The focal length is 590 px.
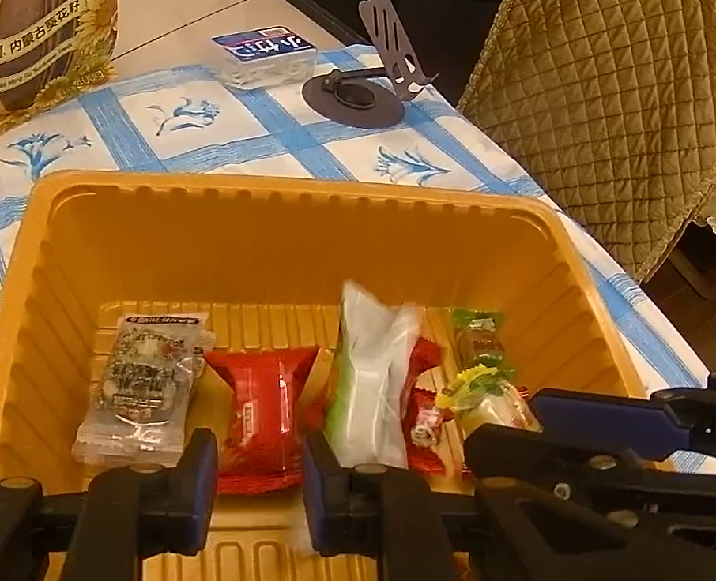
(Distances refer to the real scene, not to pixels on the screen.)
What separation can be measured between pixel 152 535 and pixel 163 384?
0.490ft

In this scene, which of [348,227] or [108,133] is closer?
[348,227]

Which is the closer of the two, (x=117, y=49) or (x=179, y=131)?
(x=179, y=131)

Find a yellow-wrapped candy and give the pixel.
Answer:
(488,396)

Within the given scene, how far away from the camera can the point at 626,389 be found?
0.245 m

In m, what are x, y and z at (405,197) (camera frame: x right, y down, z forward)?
(0.024, -0.046, 0.292)

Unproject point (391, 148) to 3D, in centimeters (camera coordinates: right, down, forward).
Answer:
(2.7, -10.8, 44.2)

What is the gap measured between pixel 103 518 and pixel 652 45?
816 mm

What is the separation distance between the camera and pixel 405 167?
0.427m

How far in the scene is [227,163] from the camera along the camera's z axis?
0.381 meters

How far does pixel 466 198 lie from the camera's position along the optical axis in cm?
30.4

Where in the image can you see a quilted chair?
(634, 99)

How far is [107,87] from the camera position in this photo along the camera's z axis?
418 mm

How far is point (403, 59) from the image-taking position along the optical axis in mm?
444

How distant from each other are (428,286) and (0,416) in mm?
228

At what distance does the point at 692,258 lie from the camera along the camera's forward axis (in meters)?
1.748

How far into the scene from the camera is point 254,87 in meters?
0.454

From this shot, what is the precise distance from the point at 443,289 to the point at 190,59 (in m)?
0.312

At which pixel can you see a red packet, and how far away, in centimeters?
[262,408], 22.4 centimeters

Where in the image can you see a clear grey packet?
(144,400)

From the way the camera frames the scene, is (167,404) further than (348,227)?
No

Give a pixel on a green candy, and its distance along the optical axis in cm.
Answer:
(480, 336), 30.8 cm

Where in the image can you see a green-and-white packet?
(369, 384)
